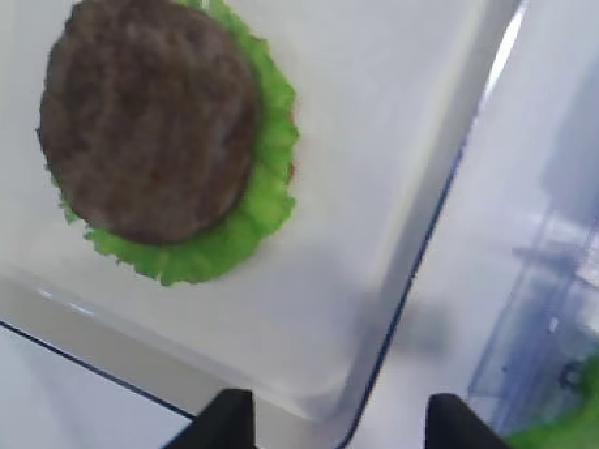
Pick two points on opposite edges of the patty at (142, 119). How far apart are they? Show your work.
Actual span: about 8.5 cm
Endpoints: (40, 104), (253, 136)
Span in the image = sqrt((253 - 40)^2 + (136 - 104)^2) = 215 px
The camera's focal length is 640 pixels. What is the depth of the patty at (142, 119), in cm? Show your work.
Depth = focal length * actual span / span in the image = 640 * 8.5 / 215 = 25.3 cm
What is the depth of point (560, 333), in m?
0.246
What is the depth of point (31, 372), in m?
0.335
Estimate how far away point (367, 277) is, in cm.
26.5
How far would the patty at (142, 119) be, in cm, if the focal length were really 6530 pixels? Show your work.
Depth = focal length * actual span / span in the image = 6530 * 8.5 / 215 = 258.2 cm
